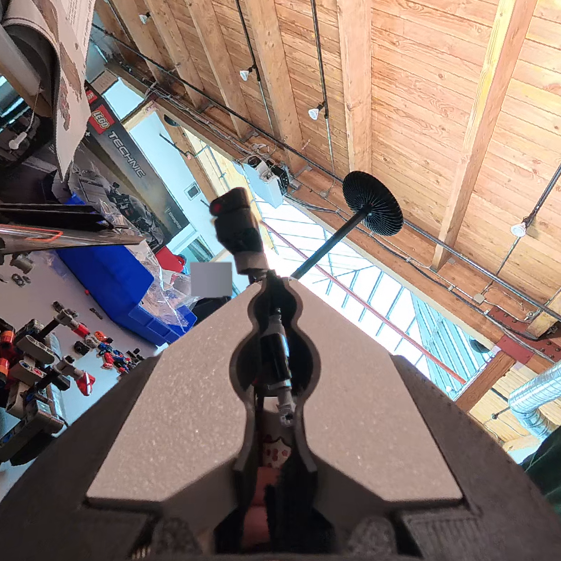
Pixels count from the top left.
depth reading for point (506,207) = 3.57 m.
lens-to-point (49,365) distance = 0.25 m.
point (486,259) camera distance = 4.28 m.
